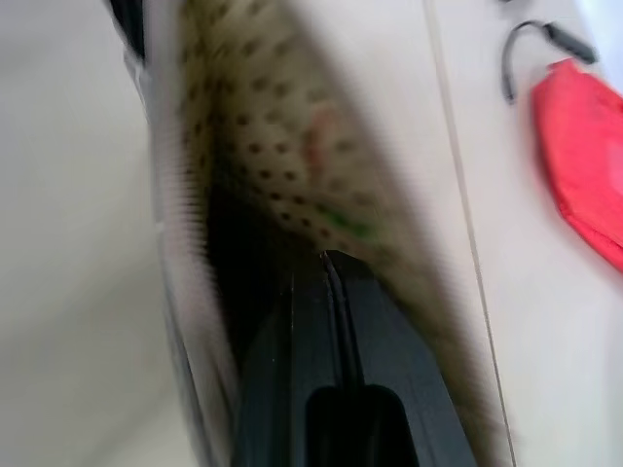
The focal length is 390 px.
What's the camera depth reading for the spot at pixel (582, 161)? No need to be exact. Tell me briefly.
Around 40cm.
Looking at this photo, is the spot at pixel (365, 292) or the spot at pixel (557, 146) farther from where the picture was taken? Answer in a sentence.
I'd go with the spot at pixel (557, 146).
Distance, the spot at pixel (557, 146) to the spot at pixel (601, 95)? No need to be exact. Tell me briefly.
About 14cm apart.
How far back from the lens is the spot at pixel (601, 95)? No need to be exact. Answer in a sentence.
Its depth is about 46cm.
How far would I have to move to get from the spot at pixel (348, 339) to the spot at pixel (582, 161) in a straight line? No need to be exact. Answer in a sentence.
The distance is about 45cm.
